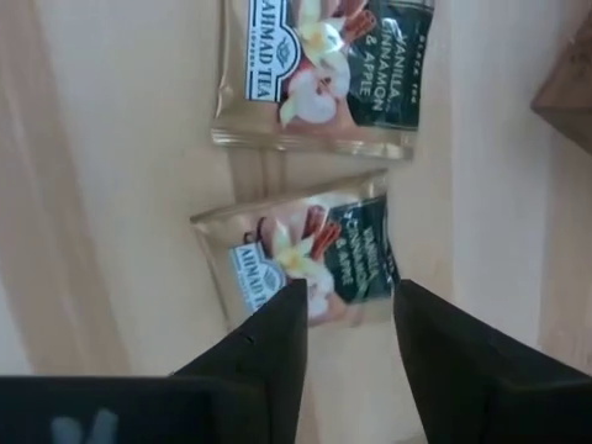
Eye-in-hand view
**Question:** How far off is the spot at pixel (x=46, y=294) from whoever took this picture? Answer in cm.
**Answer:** 15.6 centimeters

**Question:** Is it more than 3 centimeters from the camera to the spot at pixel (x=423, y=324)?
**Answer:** Yes

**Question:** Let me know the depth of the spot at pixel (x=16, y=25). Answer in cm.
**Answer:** 13.1 centimeters

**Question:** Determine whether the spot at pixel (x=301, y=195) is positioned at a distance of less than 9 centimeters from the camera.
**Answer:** No

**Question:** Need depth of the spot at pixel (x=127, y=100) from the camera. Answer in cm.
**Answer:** 14.0 centimeters

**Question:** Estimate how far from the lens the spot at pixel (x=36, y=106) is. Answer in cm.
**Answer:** 13.8 centimeters

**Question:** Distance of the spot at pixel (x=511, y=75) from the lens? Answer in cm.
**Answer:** 15.1 centimeters

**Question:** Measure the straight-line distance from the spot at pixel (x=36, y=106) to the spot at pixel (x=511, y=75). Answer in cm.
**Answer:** 17.2 centimeters

